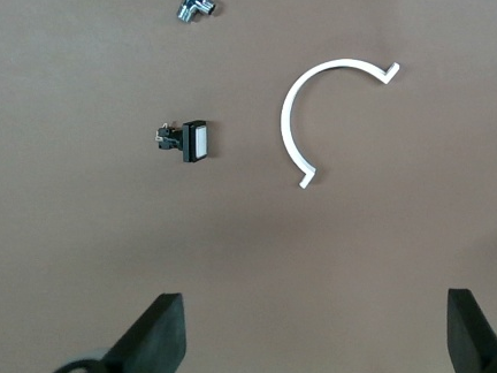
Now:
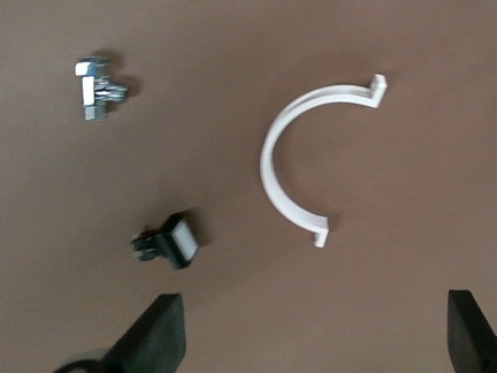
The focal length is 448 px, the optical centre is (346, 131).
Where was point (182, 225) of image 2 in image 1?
[203, 129]
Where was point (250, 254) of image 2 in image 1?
[244, 179]
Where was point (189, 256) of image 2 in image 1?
[198, 155]
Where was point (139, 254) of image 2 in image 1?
[160, 140]
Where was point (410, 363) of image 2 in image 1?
[336, 345]
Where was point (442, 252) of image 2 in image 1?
[398, 238]
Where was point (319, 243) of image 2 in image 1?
[302, 184]
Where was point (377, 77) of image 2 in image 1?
[395, 65]
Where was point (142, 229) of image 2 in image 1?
[171, 123]
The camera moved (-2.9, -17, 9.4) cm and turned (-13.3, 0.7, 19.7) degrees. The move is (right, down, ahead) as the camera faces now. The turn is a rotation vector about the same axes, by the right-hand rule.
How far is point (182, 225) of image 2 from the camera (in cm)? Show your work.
In image 1: (203, 129)
Lens distortion: small
Corrected for the turn = (203, 129) rotated by (13.3, -0.7, -19.7) degrees = (185, 76)
Shift in y = 76 − 225 = -149 px
Pixels from centre = 76 − 131 = -55 px
Depth = (focal length × move down − pixels from centre × move ahead) ÷ shift = (448 × (-17) − (-55) × 9.4) ÷ (-149) = (-7616 − (-517)) ÷ (-149) = -7099 ÷ (-149) = 47.6 cm
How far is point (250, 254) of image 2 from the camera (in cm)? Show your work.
In image 1: (244, 179)
Lens distortion: small
Corrected for the turn = (244, 179) rotated by (13.3, -0.7, -19.7) degrees = (243, 109)
Shift in y = 109 − 254 = -145 px
Pixels from centre = 109 − 131 = -22 px
Depth = (focal length × move down − pixels from centre × move ahead) ÷ shift = (448 × (-17) − (-22) × 9.4) ÷ (-145) = (-7616 − (-206.8)) ÷ (-145) = -7409.2 ÷ (-145) = 51.1 cm
